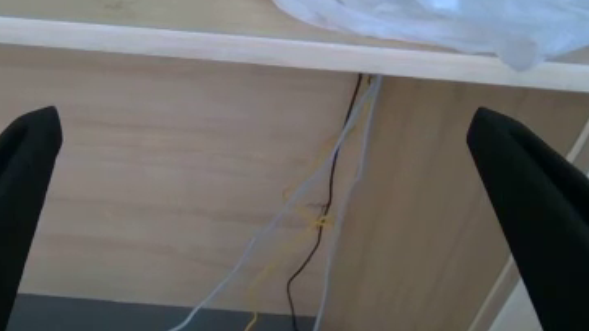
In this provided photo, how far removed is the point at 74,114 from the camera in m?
0.93

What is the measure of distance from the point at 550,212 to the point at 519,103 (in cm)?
42.7

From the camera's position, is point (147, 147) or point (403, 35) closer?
point (403, 35)

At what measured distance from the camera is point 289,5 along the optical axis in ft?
1.22

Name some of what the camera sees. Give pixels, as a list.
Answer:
- thin cables (320,233)

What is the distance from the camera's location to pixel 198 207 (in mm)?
1100

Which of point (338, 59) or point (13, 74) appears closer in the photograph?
point (338, 59)

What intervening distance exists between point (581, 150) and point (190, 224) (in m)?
0.84

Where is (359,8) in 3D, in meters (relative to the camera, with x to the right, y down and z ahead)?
(0.040, -0.100, 0.343)

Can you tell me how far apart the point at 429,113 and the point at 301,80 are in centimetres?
27.7

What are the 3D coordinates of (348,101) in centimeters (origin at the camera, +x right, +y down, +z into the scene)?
(8.8, -11.0, 94.0)

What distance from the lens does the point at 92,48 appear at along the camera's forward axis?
0.35 meters

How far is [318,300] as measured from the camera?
1294mm

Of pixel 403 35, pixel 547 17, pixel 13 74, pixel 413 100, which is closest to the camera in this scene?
pixel 547 17

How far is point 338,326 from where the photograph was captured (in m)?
1.10

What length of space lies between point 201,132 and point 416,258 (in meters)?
0.45

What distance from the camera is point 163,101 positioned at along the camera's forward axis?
923 millimetres

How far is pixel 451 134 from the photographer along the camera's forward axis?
640 millimetres
